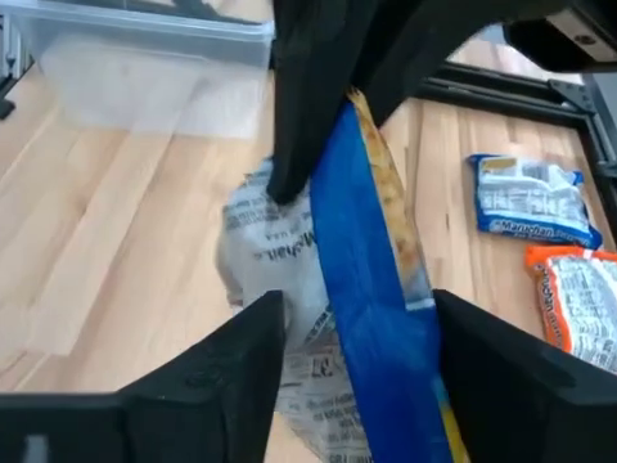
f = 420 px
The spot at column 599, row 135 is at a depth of 21.6 in.
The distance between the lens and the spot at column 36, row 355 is 12.9 in.
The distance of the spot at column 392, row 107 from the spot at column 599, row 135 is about 23.1 in.
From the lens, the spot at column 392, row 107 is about 4.2 in away.
